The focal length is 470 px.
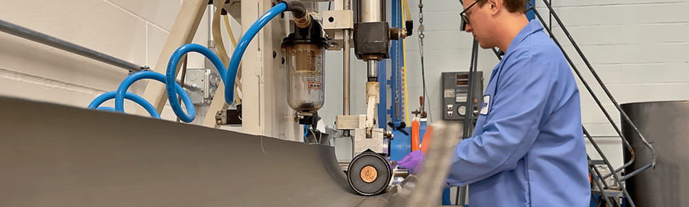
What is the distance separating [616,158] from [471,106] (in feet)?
7.01

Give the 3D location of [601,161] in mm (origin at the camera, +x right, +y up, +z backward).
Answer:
(1243, -282, -2254)

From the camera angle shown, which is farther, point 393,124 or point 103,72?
point 393,124

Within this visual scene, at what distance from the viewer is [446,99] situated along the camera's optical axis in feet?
12.8

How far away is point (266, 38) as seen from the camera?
0.88 metres

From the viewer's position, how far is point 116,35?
1.28 metres

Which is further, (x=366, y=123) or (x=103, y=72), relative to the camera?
(x=103, y=72)

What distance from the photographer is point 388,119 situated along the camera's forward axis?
11.7ft

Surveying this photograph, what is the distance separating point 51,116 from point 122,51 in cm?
119

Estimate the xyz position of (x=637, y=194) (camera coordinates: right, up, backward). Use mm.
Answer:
(1563, -487, -2480)

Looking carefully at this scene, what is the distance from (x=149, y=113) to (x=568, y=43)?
11.9 ft

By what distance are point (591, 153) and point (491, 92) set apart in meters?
3.20

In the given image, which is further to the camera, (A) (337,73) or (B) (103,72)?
(A) (337,73)

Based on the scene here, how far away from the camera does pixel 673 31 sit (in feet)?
12.1

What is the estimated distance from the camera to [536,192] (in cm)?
95

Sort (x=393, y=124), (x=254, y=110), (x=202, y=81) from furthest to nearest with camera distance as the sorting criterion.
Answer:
(x=393, y=124) → (x=202, y=81) → (x=254, y=110)

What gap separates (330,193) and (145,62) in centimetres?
93

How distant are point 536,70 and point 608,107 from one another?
3268 millimetres

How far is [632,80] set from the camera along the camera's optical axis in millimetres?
3734

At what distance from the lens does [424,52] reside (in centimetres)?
405

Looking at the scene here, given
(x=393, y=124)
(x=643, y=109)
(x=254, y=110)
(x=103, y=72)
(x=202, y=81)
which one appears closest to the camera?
(x=254, y=110)

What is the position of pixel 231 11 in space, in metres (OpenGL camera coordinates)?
(-0.26, 0.21, -1.06)

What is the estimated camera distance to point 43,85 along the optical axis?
1.01m
